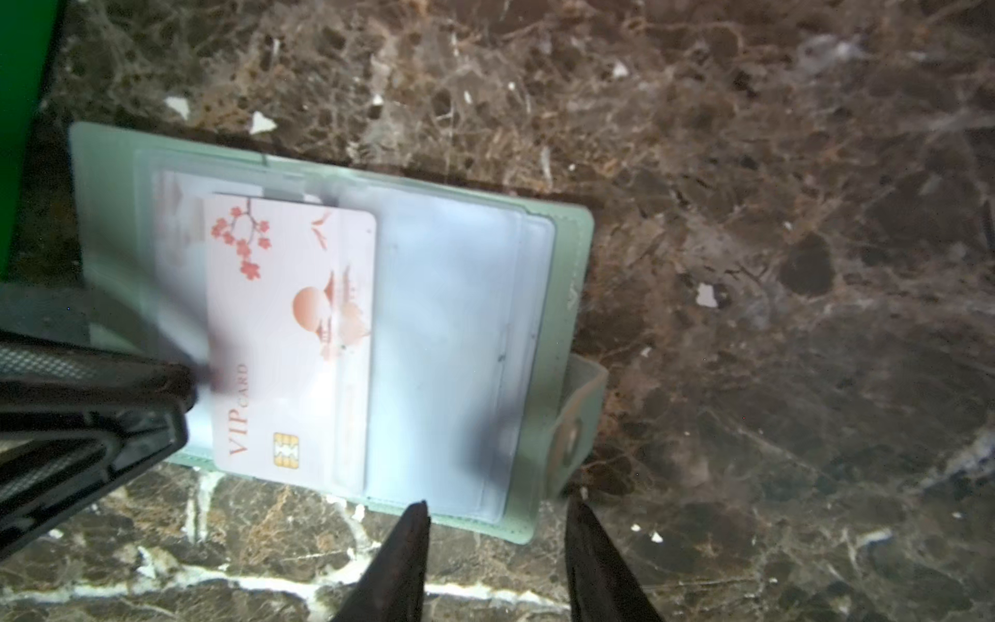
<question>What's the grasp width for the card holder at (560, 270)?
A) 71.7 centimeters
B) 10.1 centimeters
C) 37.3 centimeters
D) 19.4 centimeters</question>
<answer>B</answer>
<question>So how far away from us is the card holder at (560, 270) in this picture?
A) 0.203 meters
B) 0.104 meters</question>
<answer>B</answer>
